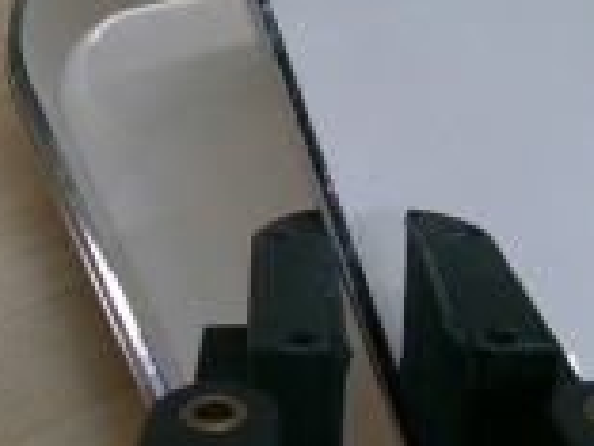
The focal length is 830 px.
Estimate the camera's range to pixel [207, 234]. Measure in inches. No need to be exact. ~6 in
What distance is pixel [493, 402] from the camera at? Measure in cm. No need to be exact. ~8 cm
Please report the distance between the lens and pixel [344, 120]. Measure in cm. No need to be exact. ~12 cm
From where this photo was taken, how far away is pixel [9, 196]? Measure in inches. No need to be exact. ~6 in
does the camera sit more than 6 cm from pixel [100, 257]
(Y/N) Y
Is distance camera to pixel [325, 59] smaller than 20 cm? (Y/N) Y
